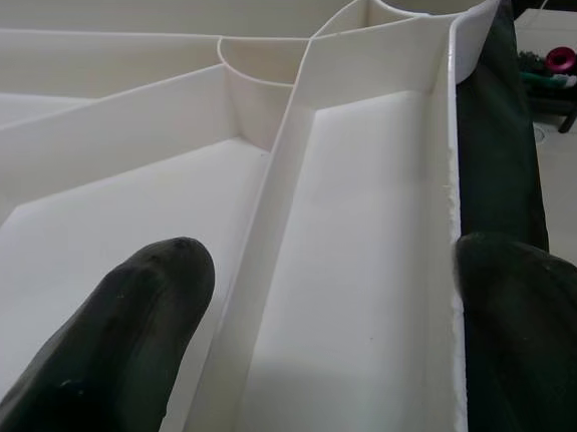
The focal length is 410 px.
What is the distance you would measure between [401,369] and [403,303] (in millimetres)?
22

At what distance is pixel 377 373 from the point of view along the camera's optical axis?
12.2 centimetres

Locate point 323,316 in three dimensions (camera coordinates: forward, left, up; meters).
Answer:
(0.137, -0.012, -0.034)

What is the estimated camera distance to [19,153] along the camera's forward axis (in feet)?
0.658

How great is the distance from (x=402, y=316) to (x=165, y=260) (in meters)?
0.082

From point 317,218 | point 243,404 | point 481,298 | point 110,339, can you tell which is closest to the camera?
point 110,339

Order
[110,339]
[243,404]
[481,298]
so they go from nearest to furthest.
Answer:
[110,339] → [481,298] → [243,404]

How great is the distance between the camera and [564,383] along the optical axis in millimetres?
63

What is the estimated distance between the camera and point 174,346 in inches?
3.04

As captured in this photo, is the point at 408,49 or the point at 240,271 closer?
the point at 240,271

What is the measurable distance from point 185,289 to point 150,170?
142 millimetres

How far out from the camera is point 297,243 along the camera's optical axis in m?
0.157

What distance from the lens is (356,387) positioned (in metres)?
0.121

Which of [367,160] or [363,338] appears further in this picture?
[367,160]

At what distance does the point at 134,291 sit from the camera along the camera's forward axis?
70mm

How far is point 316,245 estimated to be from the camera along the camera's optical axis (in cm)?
15.6

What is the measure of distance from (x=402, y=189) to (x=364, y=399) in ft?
0.272

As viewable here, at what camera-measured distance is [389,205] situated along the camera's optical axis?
0.162m

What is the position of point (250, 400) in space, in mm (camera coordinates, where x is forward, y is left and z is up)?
(122, 11, -56)

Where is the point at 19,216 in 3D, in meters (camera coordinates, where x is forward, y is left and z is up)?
(0.213, 0.139, 0.000)

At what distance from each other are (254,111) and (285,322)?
111 millimetres

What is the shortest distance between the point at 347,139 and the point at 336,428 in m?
0.123
